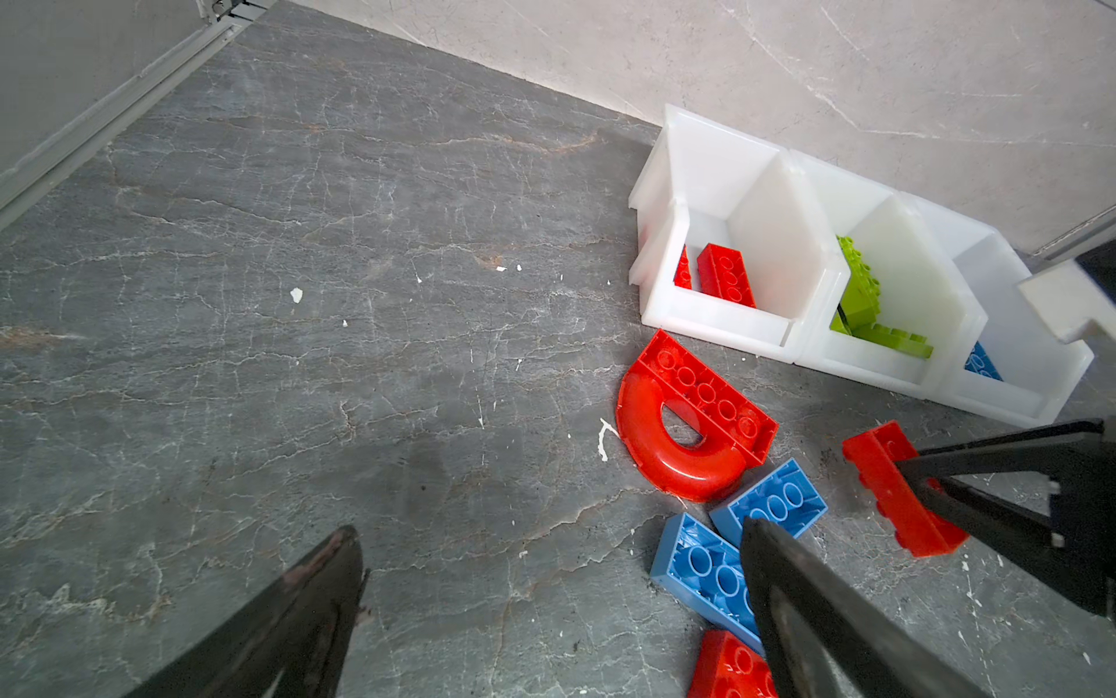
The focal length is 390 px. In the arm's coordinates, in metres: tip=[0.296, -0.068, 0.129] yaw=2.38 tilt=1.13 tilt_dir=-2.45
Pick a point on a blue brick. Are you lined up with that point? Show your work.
Blue brick: pixel (695, 568)
Spot straight below the gripper: (491, 602)
Gap right in the image ~ 0.101 m
Gap up in the image ~ 0.014 m
Image right, in the arm's axes = (cos(yaw), sin(yaw)) = (cos(2.38), sin(2.38)) = (-0.724, 0.690)
Image up, in the arm's axes = (-sin(yaw), cos(yaw)) = (-0.690, -0.724)
Move = gap right * image right + gap up * image up = 0.101 * (-0.724, 0.690) + 0.014 * (-0.690, -0.724) = (-0.083, 0.060) m
Goal = tip + move = (0.296, -0.068) + (-0.083, 0.060) = (0.213, -0.008) m
Distance to move = sqrt((-0.083)**2 + 0.060**2) = 0.102 m
Lined up (within 0.02 m)? 0.102 >= 0.02, so no
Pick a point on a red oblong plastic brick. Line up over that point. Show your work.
Red oblong plastic brick: pixel (668, 379)
Spot straight below the gripper: (491, 602)
Gap right in the image ~ 0.104 m
Gap up in the image ~ 0.117 m
Image right, in the arm's axes = (cos(yaw), sin(yaw)) = (cos(2.38), sin(2.38)) = (-0.724, 0.690)
Image up, in the arm's axes = (-sin(yaw), cos(yaw)) = (-0.690, -0.724)
Move = gap right * image right + gap up * image up = 0.104 * (-0.724, 0.690) + 0.117 * (-0.690, -0.724) = (-0.156, -0.013) m
Goal = tip + move = (0.296, -0.068) + (-0.156, -0.013) = (0.140, -0.081) m
Distance to move = sqrt((-0.156)**2 + (-0.013)**2) = 0.157 m
Lined up to begin with (within 0.02 m)? 0.157 >= 0.02, so no
